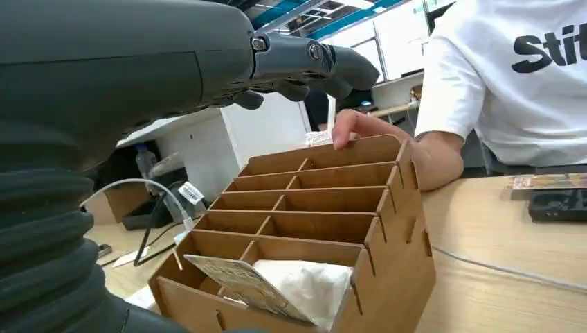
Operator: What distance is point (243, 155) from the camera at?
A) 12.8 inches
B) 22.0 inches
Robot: B
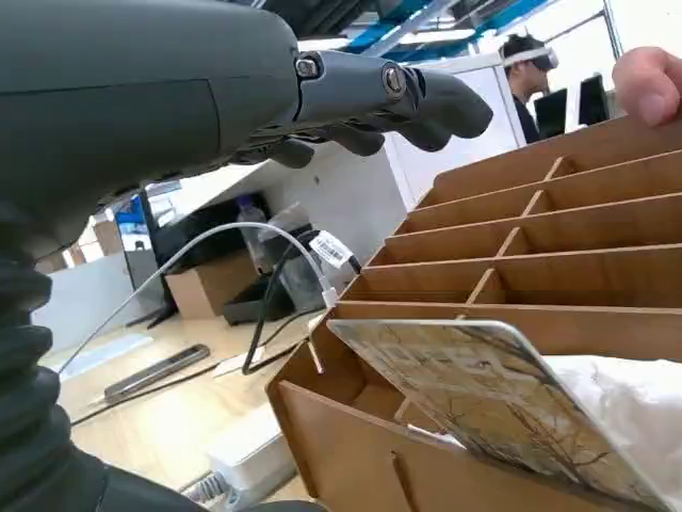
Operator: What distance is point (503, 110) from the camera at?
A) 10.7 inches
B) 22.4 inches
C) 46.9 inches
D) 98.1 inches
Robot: B
